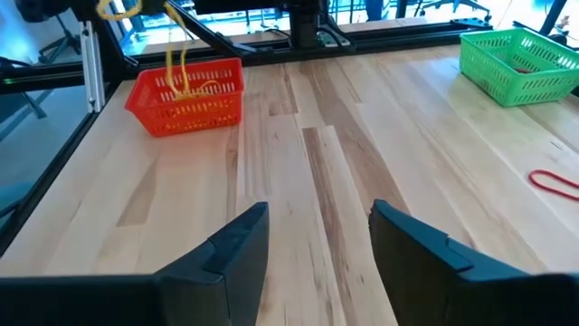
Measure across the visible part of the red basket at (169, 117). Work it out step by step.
Physical span ≈ 14.8 cm
Edges: (126, 107), (242, 91)
Span in the image = √((242 - 126)² + (107 - 91)²) = 117 px
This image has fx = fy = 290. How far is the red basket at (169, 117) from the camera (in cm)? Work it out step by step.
Depth = focal length × physical span / span in the image = 290 × 14.8 / 117 = 36.7 cm
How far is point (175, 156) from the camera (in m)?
0.381
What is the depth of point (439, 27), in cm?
61.6
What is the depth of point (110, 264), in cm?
26.9
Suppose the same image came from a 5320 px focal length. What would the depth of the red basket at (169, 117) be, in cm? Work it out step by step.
Depth = focal length × physical span / span in the image = 5320 × 14.8 / 117 = 673.0 cm
